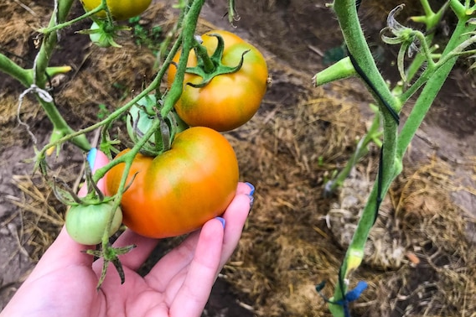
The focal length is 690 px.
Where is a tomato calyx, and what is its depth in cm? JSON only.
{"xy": [211, 62], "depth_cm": 39.4}
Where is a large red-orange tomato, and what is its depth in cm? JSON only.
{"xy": [178, 185], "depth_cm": 36.5}
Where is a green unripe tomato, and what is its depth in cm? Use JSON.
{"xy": [91, 222], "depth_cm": 35.1}
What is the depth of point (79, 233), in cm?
35.5
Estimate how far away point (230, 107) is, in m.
0.390
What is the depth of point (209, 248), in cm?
40.4
